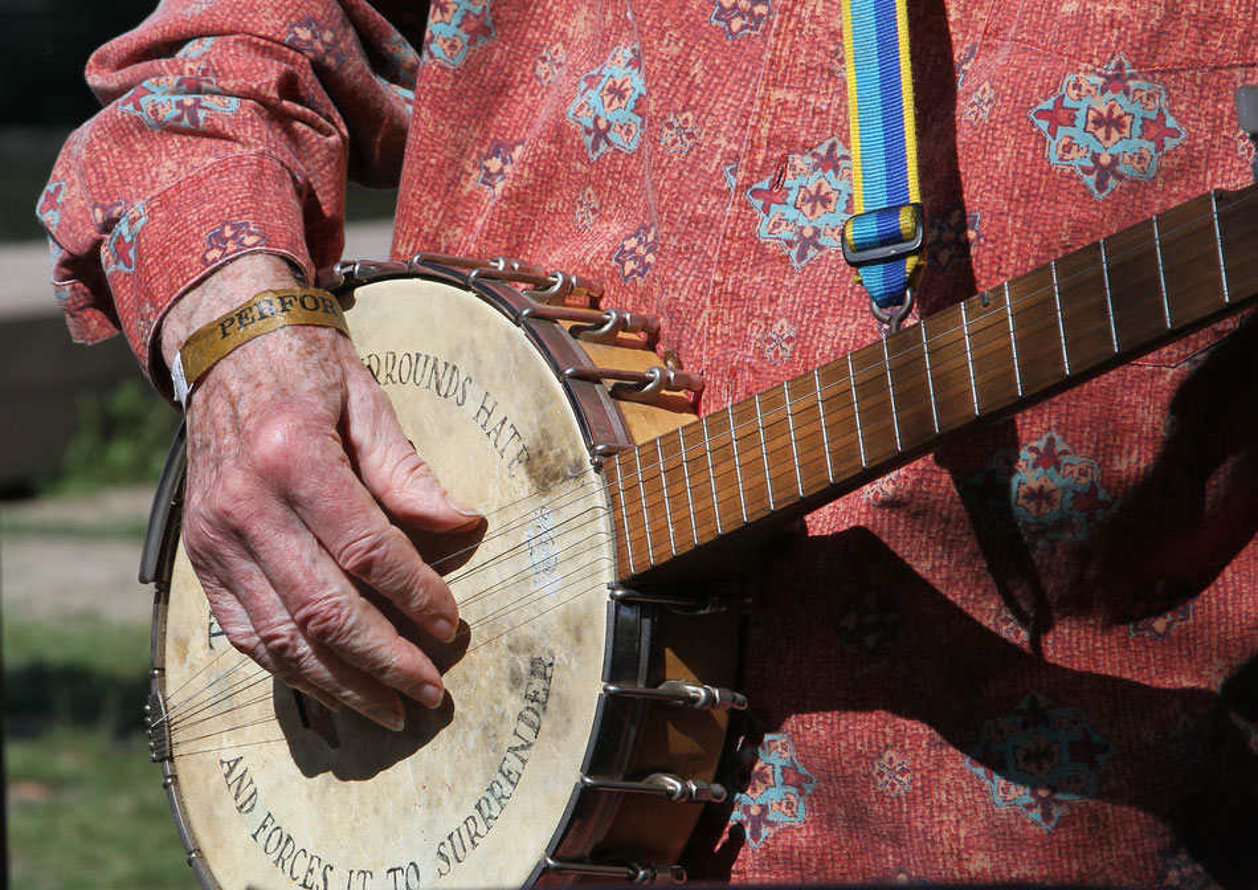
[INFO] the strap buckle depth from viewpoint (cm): 96.5
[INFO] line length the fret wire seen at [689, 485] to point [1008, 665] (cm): 15.9
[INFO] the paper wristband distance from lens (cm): 109.0
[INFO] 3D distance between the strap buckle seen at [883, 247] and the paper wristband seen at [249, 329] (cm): 31.5
